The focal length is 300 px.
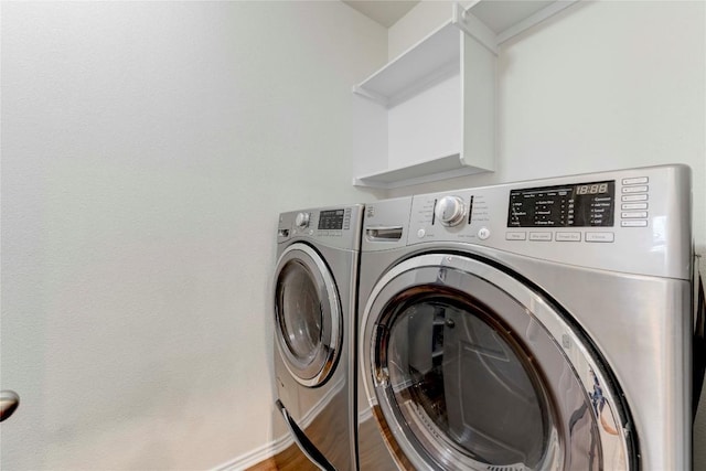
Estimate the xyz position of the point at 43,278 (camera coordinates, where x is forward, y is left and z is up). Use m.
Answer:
(1.00, 1.03, -0.14)

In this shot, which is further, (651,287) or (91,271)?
(91,271)

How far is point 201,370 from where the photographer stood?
1.29 meters

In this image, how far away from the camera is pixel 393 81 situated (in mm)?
1682

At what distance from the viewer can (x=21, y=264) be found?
974mm

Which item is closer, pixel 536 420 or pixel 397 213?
pixel 536 420

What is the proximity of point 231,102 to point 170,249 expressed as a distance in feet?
2.32

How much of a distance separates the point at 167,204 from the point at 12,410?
0.82 meters

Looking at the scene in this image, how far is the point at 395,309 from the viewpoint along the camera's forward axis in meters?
0.77

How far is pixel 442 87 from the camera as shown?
155 cm

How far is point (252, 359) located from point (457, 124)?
150 centimetres

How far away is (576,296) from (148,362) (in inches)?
55.6

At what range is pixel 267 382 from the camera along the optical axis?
146 cm

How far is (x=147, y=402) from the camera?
46.5 inches

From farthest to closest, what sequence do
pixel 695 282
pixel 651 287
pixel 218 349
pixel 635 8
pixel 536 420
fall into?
pixel 218 349
pixel 635 8
pixel 695 282
pixel 536 420
pixel 651 287

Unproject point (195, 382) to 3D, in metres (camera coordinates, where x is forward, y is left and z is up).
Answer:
(1.28, 0.67, -0.62)

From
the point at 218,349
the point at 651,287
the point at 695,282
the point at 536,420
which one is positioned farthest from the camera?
the point at 218,349

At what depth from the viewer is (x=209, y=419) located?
131 cm

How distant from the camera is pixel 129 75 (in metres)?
1.15

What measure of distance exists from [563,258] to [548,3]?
4.02ft

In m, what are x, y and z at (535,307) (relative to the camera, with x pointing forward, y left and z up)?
(0.51, -0.31, -0.12)

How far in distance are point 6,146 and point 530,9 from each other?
1.92 m
